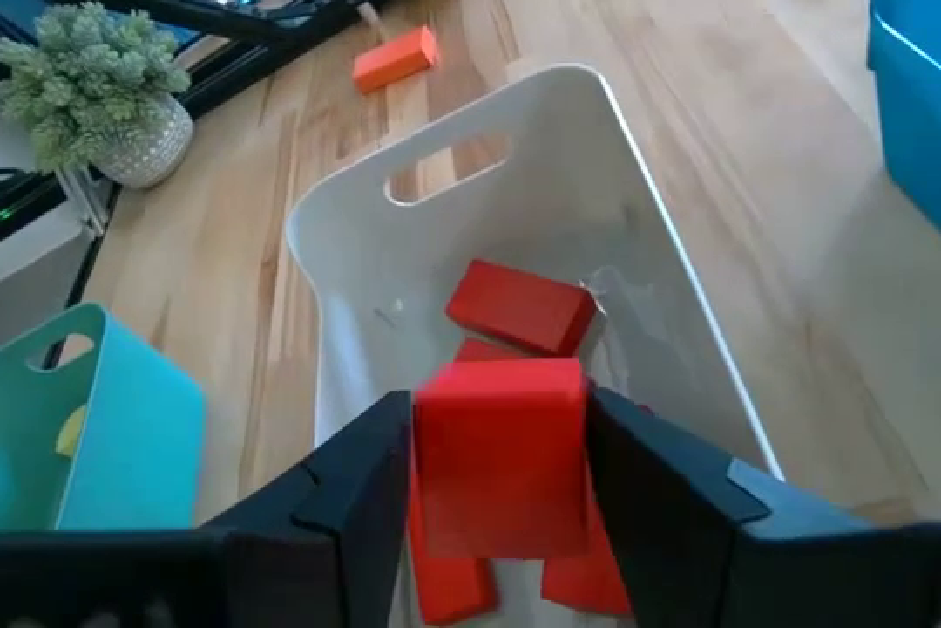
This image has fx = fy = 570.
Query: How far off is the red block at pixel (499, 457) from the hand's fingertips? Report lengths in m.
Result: 0.013
